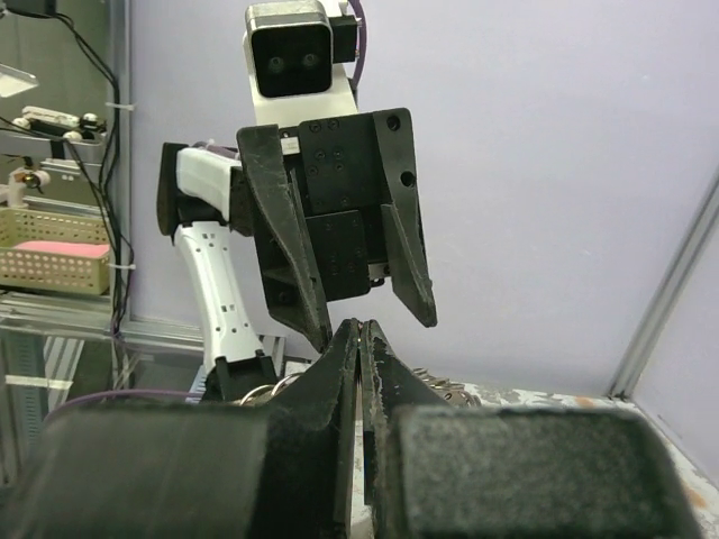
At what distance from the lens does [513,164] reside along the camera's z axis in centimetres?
74.6

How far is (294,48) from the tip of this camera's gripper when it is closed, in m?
0.154

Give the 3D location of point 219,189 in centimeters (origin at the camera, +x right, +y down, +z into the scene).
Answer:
(-14.2, -8.5, 43.5)

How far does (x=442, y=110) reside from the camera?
2.310 ft

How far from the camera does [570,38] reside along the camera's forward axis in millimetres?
675

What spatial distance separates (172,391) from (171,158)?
397 mm

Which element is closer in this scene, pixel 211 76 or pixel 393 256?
pixel 393 256

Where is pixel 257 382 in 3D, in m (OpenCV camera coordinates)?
(-0.119, 0.121, 0.494)

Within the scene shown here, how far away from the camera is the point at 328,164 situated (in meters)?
0.233

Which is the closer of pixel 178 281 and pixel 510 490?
pixel 510 490

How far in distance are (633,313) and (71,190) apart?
138.2 cm

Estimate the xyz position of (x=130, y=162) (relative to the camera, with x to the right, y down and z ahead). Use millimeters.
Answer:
(-367, -178, 689)

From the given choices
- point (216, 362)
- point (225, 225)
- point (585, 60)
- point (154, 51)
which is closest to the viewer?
point (216, 362)

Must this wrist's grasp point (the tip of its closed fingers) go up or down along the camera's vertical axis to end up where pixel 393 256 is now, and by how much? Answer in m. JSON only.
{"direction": "up", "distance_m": 0.028}

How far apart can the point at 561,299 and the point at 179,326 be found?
2.390ft

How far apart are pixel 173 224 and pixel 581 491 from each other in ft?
1.930

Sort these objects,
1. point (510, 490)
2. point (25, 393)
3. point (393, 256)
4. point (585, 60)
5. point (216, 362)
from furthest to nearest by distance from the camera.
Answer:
point (25, 393), point (585, 60), point (216, 362), point (393, 256), point (510, 490)

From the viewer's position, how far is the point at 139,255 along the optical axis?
2.472 feet

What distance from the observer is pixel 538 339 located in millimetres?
888

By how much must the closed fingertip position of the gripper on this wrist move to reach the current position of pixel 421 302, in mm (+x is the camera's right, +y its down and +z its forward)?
(25, -7, 36)

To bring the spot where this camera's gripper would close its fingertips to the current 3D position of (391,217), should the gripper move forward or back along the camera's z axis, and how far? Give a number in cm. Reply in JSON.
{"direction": "forward", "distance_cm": 6.3}

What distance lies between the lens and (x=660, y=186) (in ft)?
2.556

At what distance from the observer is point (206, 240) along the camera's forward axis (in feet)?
1.783

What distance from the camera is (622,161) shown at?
756 mm

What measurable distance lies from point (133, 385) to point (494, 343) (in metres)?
0.676

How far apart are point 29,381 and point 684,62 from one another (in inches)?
48.37
